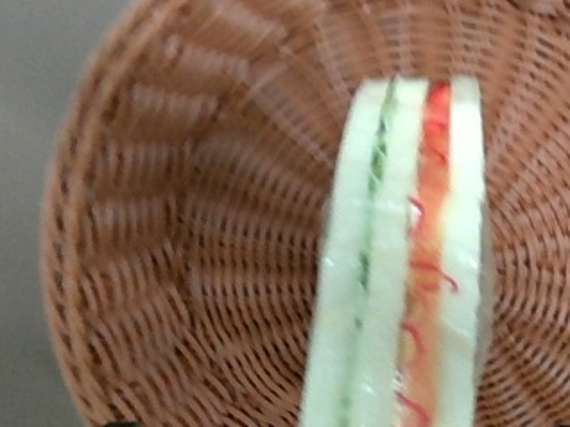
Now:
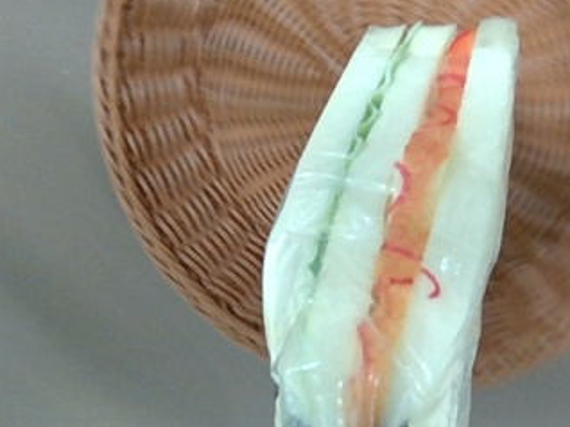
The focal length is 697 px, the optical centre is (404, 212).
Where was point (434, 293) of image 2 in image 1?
moved
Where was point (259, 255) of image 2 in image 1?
out of view
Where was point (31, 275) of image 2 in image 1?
out of view
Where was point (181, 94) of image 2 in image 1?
[159, 223]
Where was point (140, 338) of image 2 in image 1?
out of view
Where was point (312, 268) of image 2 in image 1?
moved
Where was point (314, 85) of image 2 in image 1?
hidden
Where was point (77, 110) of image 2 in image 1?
out of view
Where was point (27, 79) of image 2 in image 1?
out of view
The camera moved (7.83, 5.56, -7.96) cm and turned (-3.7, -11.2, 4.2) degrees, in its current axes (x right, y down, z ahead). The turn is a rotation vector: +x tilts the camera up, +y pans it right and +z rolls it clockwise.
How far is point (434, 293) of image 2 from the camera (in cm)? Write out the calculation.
Same point in image 1: it moved, so can't triangulate
Estimated depth ≈ 15.5 cm
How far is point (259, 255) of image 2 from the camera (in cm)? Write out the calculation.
Same point in image 1: out of view, so can't triangulate
Estimated depth ≈ 39.8 cm
